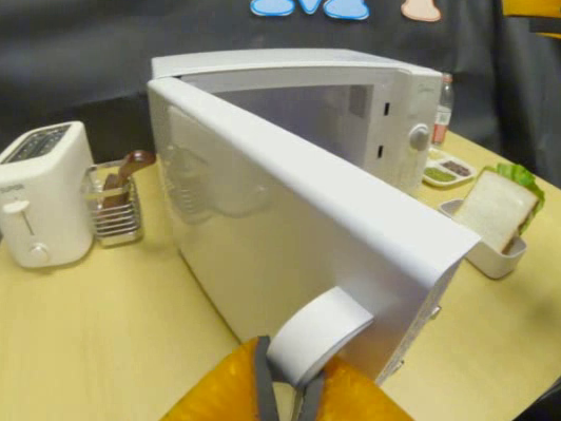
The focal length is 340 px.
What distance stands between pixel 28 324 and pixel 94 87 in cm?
56.3

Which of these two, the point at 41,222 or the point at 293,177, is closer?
the point at 293,177

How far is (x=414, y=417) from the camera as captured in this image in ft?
0.844

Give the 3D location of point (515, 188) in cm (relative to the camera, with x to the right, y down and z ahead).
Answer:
(36.5, -3.6, 43.3)

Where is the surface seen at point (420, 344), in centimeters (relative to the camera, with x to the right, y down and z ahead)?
(16.2, 17.9, 34.2)

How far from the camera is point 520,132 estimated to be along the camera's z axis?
103.0 cm

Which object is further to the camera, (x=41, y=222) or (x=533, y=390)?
(x=41, y=222)

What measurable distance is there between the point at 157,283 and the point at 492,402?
0.447 metres

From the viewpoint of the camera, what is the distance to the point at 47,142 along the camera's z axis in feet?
1.396

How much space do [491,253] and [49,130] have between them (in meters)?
0.761

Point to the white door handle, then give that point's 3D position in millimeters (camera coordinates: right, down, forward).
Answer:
(316, 331), at (13, 50, 116)

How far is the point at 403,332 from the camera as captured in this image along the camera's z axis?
11.0cm

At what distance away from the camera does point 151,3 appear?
576 mm

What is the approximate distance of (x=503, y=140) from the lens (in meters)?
1.125

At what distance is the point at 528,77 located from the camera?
902 mm

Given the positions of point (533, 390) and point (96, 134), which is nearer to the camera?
point (533, 390)

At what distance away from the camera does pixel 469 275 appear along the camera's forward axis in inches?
17.42

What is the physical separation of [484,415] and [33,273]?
621mm
